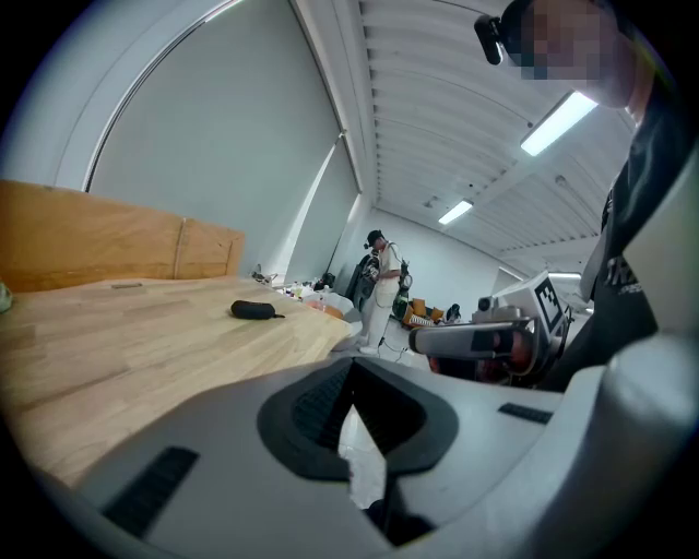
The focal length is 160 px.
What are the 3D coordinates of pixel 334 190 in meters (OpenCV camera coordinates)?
(-0.225, -1.234, 2.178)

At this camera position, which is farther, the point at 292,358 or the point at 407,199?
the point at 407,199

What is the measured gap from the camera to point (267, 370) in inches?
13.21

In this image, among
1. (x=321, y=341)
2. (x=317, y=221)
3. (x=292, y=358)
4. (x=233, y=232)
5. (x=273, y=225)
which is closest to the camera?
(x=292, y=358)

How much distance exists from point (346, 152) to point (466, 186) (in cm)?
188.2

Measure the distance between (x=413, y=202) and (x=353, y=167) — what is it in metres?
1.665

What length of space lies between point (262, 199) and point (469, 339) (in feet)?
4.584

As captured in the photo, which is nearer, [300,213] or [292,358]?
[292,358]

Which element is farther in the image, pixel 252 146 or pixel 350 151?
pixel 350 151

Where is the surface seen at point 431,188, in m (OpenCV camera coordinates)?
(1.448, -1.589, 2.561)

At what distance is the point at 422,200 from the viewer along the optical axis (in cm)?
309.0

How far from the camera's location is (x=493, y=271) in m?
3.583

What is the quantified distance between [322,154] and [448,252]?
363.8cm

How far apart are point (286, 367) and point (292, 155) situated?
1.491 m

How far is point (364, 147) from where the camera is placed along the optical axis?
2007mm

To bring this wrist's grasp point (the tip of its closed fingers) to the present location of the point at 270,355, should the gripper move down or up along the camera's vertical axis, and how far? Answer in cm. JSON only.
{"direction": "down", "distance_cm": 15.7}

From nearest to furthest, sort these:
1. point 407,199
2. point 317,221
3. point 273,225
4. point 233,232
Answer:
point 233,232
point 273,225
point 317,221
point 407,199

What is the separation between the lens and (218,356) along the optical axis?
0.300m

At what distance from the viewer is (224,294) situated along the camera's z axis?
0.597m

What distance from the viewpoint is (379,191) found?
3.514 metres

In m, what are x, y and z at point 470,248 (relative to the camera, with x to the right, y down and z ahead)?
(3.112, -0.755, 3.722)

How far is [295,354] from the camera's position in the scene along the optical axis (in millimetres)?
447

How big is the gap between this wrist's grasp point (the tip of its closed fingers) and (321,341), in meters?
0.518

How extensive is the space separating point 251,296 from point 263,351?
39.3 centimetres

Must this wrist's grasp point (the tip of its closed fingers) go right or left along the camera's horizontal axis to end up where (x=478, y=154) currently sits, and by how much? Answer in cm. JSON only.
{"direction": "right", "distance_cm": 152.8}

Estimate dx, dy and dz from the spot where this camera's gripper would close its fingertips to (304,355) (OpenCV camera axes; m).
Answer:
(-0.148, 0.182, 0.350)

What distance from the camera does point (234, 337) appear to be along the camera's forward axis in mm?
388
